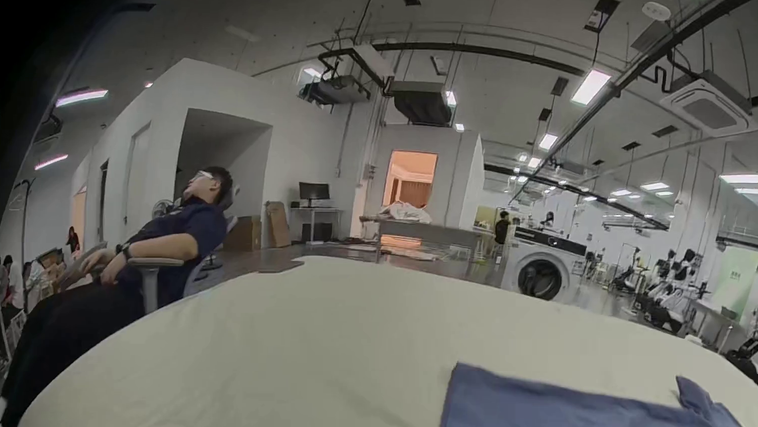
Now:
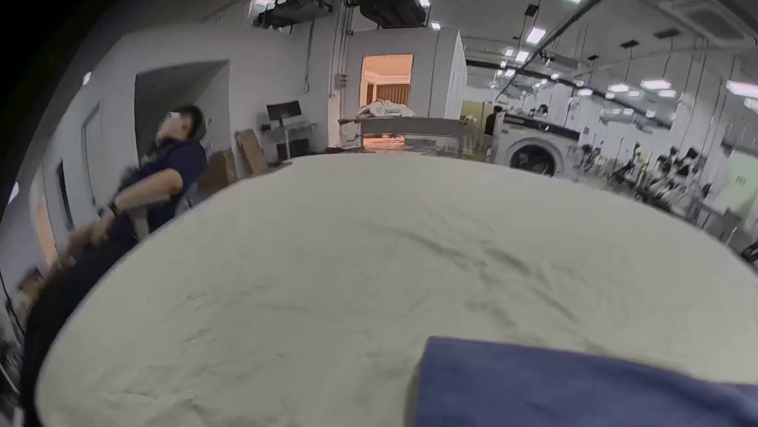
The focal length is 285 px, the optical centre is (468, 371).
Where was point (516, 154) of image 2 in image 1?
[524, 268]
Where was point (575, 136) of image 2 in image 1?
[581, 250]
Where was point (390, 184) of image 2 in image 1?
[393, 323]
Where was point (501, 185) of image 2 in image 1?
[509, 326]
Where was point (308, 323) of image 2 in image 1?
out of view
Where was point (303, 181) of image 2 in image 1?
[306, 298]
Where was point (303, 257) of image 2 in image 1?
out of view
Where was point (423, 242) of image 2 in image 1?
out of view
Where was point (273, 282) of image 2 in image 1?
out of view
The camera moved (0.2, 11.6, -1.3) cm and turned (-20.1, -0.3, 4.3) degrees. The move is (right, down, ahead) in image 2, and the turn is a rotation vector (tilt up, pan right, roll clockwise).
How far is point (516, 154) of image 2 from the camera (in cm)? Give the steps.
Same point in image 1: (524, 268)
Lens distortion: too large to triangulate
Depth ~ 168.6 cm
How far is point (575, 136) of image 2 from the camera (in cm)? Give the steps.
Same point in image 1: (581, 250)
Lens distortion: too large to triangulate
Depth ~ 151.0 cm
